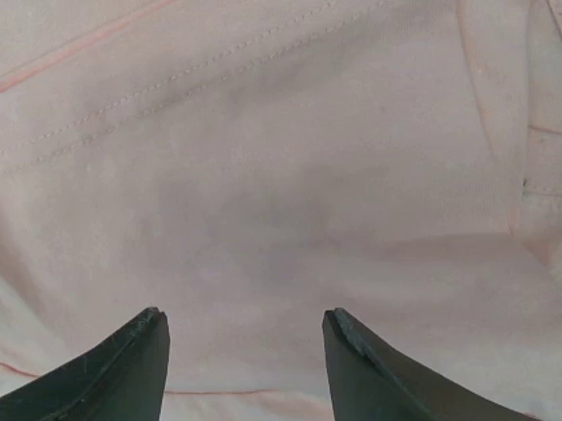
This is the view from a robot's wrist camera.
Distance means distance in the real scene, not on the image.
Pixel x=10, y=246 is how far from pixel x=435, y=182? Just about 16.3 cm.
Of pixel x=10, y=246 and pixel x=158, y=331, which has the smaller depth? pixel x=158, y=331
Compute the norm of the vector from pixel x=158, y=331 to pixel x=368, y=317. Straight line: 10.1 cm.
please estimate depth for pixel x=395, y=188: Looks like 19.3 cm.
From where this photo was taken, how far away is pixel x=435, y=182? Roughly 19.2 cm.
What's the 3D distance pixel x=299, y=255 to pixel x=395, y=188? Roughly 4.2 cm.
